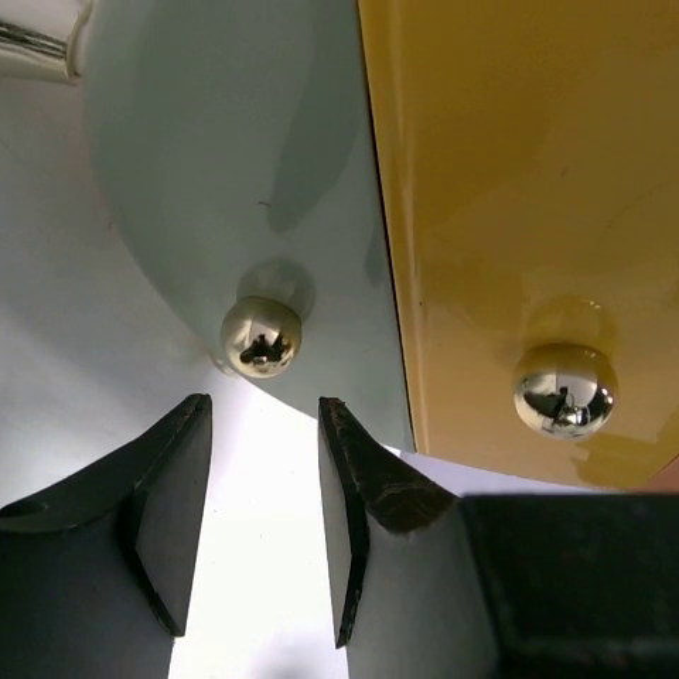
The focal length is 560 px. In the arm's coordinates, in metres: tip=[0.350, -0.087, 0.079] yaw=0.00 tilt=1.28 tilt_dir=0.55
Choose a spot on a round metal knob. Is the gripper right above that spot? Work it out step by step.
Round metal knob: at (566, 385)
Going straight down, the gripper lands at: (61, 373)
Error right in the picture ≈ 0.005 m
Error up in the picture ≈ 0.015 m (measured in the arm's xy plane; from this camera angle, the point appears below the landing spot)
Picture right, in the arm's axes = (cos(yaw), sin(yaw)) = (cos(0.00), sin(0.00)) = (1.000, 0.000)
Picture up, in the arm's axes = (-sin(yaw), cos(yaw)) = (0.000, 1.000)
Move = error right * picture right + error up * picture up = 0.005 * (1.000, 0.000) + 0.015 * (0.000, 1.000) = (0.005, 0.015) m
Goal = tip + move = (0.350, -0.087) + (0.005, 0.015) = (0.355, -0.072) m
Length of the move = sqrt(0.005^2 + 0.015^2) = 0.016 m
Lined up (within 0.02 m)? 0.016 < 0.02, so yes
